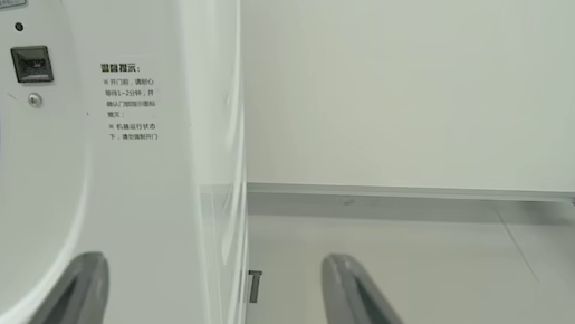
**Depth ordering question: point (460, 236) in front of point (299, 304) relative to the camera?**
No.

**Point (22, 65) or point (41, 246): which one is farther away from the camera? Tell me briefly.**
Point (41, 246), by depth.

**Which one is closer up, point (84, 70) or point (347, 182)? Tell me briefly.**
Pretty sure it's point (84, 70).

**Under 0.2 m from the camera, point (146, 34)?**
No.

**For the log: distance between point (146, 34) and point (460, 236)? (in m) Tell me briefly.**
0.836 m

